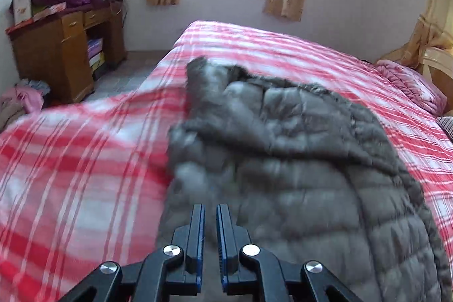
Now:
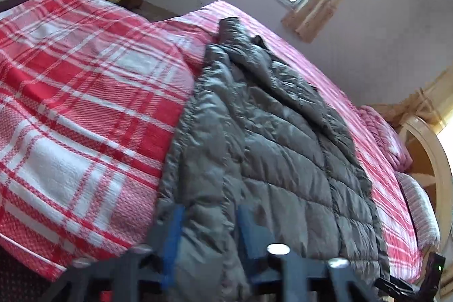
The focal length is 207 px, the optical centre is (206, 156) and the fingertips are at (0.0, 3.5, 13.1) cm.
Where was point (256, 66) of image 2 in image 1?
[238, 133]
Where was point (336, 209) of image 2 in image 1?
[378, 268]
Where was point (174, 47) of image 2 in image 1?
[132, 158]
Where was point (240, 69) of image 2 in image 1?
[221, 146]
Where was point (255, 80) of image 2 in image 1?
[244, 150]
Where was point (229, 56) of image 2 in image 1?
[201, 137]
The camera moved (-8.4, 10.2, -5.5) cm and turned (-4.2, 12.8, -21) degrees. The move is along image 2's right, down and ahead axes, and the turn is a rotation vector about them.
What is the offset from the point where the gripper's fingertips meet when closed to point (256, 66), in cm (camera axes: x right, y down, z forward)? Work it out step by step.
Match in image 1: (238, 133)
Lens distortion: too large to triangulate
Estimated depth ~ 30.7 cm
Right of the camera ~ 8.2 cm
Down from the camera ~ -14.8 cm
Offset = (right, down, depth) - fingertips = (8.2, -14.8, 30.7) - (0.0, 3.5, 13.1) = (8.2, -18.3, 17.6) cm
If I closed now, would that point be between the fingertips? no
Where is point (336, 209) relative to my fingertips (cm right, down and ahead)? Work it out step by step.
Match in image 1: (378, 268)
Lens distortion: too large to triangulate
Estimated depth ~ 24.7 cm
Right of the camera ~ 18.7 cm
Down from the camera ~ 7.5 cm
Offset = (right, down, depth) - fingertips = (18.7, 7.5, 24.7) - (0.0, 3.5, 13.1) = (18.7, 4.0, 11.6) cm
If I closed now, would that point be between the fingertips? no
